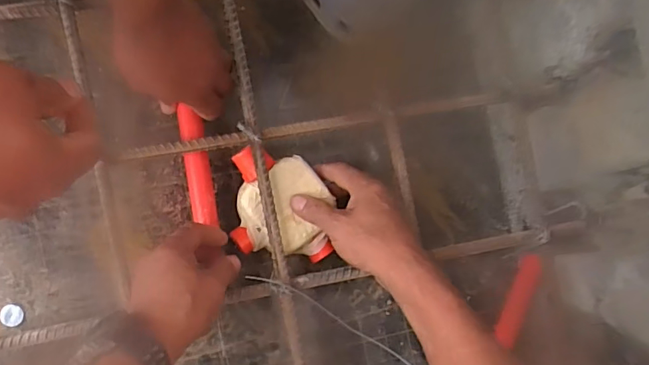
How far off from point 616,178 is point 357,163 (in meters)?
0.26

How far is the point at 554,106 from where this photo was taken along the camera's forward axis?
1.964 feet

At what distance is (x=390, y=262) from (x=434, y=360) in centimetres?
8.4

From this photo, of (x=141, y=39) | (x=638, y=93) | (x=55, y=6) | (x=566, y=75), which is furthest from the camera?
(x=566, y=75)

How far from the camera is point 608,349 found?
571 millimetres

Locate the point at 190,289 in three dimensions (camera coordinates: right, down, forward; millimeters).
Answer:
(-107, 85, 381)

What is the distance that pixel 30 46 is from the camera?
496 millimetres

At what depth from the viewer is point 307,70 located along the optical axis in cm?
58.1

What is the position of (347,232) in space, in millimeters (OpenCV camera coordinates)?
(18, 45, 446)

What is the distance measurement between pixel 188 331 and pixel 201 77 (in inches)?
8.56

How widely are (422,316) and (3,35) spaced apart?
0.48 m

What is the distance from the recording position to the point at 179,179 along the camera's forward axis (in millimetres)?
521

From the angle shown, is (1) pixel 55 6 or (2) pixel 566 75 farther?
(2) pixel 566 75

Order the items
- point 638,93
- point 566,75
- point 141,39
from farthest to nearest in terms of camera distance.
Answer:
point 566,75 → point 638,93 → point 141,39

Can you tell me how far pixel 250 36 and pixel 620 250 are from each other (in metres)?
0.44

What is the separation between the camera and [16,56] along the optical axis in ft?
1.62

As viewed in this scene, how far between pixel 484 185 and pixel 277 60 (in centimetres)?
27.5

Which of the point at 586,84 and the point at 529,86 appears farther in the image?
the point at 529,86

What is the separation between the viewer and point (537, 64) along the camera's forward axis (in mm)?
631

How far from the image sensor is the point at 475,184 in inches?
23.84

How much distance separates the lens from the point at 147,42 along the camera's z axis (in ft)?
1.29

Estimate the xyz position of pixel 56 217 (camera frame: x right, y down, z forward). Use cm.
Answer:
(-27.5, 3.5, 48.2)

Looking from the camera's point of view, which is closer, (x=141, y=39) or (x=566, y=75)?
(x=141, y=39)
